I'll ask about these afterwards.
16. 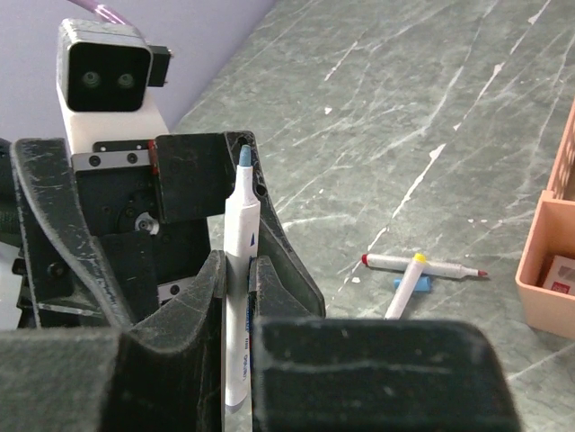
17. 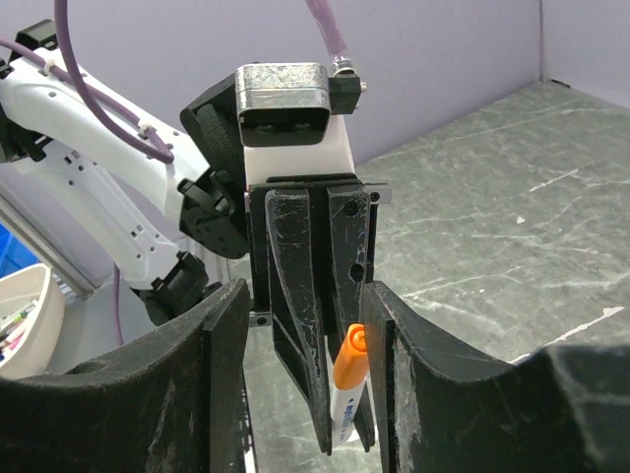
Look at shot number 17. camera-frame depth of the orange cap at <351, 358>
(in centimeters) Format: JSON {"answer_cm": 14.9}
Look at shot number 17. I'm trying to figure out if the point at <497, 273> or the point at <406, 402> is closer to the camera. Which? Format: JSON {"answer": "point at <406, 402>"}
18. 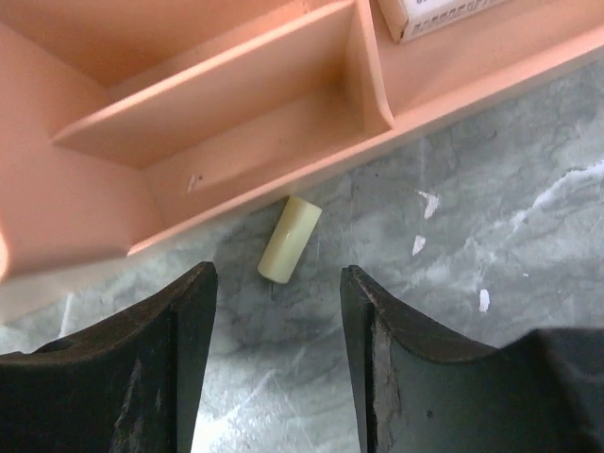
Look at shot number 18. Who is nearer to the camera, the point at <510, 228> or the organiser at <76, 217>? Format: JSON {"answer": "organiser at <76, 217>"}
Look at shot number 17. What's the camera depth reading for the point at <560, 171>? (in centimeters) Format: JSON {"answer_cm": 63.5}
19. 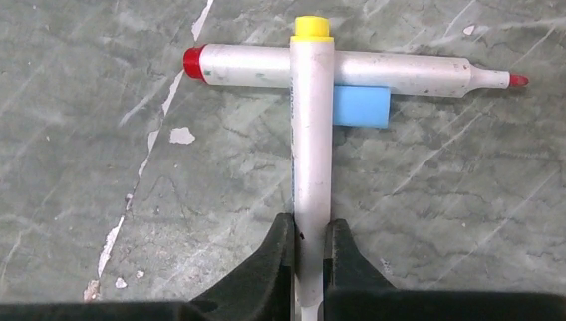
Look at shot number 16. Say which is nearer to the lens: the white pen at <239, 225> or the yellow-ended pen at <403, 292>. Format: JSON {"answer": "white pen"}
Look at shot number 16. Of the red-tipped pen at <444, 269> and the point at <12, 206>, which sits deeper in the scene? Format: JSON {"answer": "red-tipped pen at <444, 269>"}
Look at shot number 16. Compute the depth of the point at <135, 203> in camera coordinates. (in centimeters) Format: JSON {"answer_cm": 20.7}
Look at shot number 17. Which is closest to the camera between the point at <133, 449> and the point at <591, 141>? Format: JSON {"answer": "point at <133, 449>"}
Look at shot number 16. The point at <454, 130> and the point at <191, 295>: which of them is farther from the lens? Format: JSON {"answer": "point at <454, 130>"}
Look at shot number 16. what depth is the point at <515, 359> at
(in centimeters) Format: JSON {"answer_cm": 30.8}
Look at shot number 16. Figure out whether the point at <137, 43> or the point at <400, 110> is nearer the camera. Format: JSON {"answer": "point at <137, 43>"}
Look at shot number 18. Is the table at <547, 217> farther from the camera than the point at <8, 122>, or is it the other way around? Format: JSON {"answer": "table at <547, 217>"}
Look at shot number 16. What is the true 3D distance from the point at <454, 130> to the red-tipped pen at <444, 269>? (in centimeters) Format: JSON {"answer_cm": 16.5}
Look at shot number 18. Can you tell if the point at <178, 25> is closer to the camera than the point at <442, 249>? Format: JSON {"answer": true}
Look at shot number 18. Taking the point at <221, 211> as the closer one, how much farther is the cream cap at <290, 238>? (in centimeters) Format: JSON {"answer_cm": 3.4}
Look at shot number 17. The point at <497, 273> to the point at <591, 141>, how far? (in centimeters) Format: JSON {"answer_cm": 30.8}
